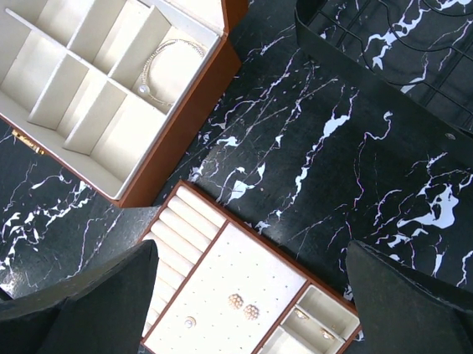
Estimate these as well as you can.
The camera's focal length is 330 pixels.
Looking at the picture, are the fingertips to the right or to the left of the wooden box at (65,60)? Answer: right
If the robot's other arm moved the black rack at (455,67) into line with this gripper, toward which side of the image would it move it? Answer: left
